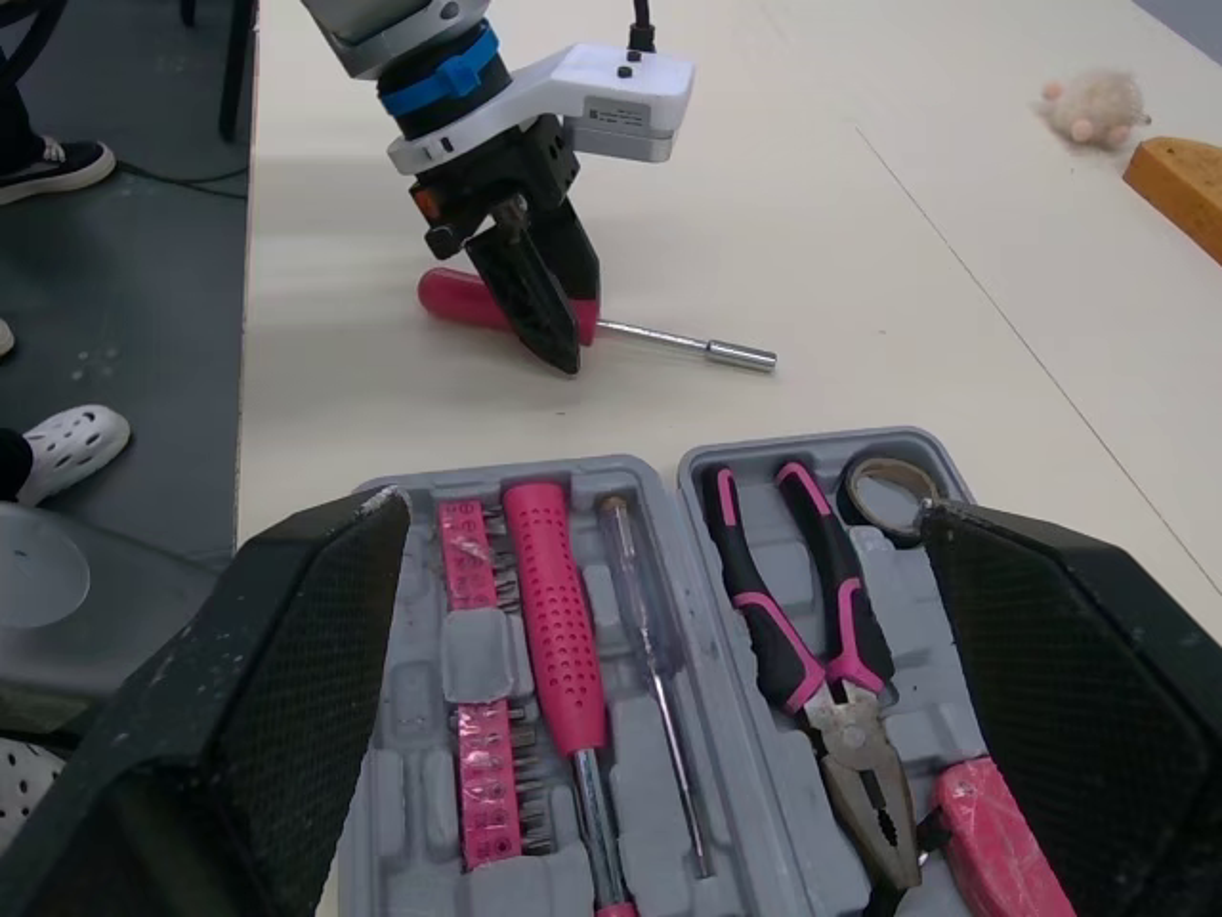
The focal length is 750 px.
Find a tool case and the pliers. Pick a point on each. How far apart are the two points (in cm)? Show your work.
Tool case: at (787, 860), depth ≈ 21.9 cm
Pliers: at (833, 696), depth ≈ 25.7 cm
Difference in the image plane ≈ 4.4 cm
Depth difference = 25.7 − 21.9 = 3.8 cm
Distance = √(difference in the image plane² + depth difference²) = √(4.4² + 3.8²) = 5.8 cm
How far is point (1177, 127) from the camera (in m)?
0.58
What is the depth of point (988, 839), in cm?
22.6
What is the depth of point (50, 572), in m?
0.34
